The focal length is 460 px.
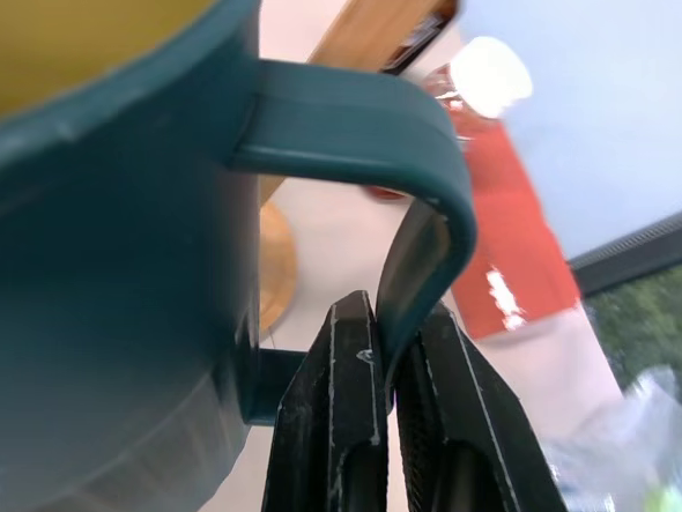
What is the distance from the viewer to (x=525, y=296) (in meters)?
0.344

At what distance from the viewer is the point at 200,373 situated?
0.240 feet

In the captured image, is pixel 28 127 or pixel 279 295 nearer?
pixel 28 127

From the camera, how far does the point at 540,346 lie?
1.302 ft

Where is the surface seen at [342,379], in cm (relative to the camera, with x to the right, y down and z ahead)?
(0.0, 1.8, 6.5)

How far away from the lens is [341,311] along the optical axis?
0.080 m

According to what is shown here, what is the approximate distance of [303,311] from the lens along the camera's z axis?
29.0 centimetres

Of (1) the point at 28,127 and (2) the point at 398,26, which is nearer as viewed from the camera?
(1) the point at 28,127

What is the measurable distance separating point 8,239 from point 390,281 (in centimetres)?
5.2

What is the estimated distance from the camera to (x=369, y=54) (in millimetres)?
140

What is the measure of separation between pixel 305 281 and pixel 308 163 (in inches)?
9.89

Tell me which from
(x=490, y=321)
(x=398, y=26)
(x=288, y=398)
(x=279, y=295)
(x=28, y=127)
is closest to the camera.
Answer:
(x=28, y=127)

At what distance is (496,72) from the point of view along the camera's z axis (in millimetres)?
274

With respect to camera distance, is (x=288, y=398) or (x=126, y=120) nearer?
(x=126, y=120)

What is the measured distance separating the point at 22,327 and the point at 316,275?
0.843 ft

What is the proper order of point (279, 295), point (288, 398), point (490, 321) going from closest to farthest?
point (288, 398) < point (279, 295) < point (490, 321)

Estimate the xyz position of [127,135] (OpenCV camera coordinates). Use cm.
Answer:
(-2.0, -1.1, 4.3)

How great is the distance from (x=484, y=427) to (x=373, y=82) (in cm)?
4.8

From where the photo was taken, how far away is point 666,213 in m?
0.525

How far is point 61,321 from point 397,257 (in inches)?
1.89

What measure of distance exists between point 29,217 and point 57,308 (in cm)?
1.4

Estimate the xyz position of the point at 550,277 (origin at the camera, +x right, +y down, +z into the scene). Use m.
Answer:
(0.168, 0.018, 0.368)

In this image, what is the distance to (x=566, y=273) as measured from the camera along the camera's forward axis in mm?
381
